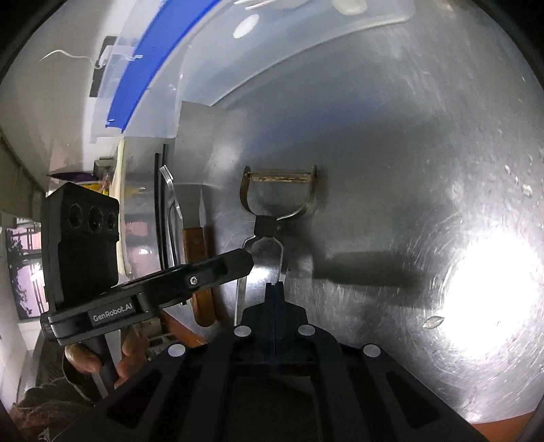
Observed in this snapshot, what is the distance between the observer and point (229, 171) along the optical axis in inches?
6.55
